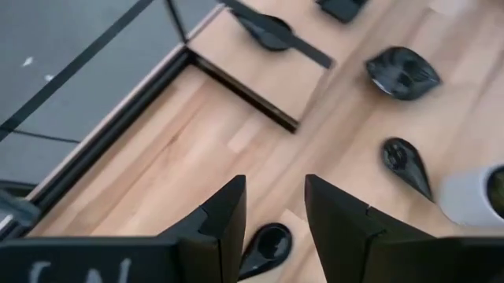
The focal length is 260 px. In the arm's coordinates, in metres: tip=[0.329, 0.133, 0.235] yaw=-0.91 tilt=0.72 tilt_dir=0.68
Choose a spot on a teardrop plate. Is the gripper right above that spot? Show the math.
Teardrop plate: at (268, 248)
Spot straight below the gripper: (265, 224)
Error right in the picture: about 0.003 m
Error up in the picture: about -0.027 m
Picture right, in the arm's axes = (cos(yaw), sin(yaw)) = (cos(-0.91), sin(-0.91)) = (0.614, -0.790)
Picture up, in the arm's axes = (-sin(yaw), cos(yaw)) = (0.790, 0.614)
Move = error right * picture right + error up * picture up = 0.003 * (0.614, -0.790) + (-0.027) * (0.790, 0.614) = (-0.019, -0.019) m
Goal = tip + move = (0.329, 0.133) + (-0.019, -0.019) = (0.310, 0.114) m
Distance to move = sqrt((-0.019)^2 + (-0.019)^2) = 0.027 m
Lined up (within 0.02 m)? 0.027 >= 0.02, so no
